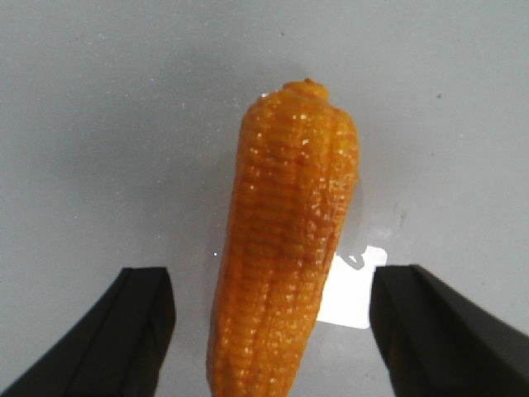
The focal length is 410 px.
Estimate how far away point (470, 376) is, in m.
0.073
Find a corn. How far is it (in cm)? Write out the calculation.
Location: (296, 174)
Edges: (227, 232), (335, 249)
Size in pixels = sqrt((335 - 227)^2 + (249 - 232)^2) = 109 px
Physical size ≈ 3.8 cm
Depth = focal length * physical size / size in pixels = 410 * 3.8 / 109 = 14.3 cm
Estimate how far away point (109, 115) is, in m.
0.179
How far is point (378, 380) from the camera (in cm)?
19.1
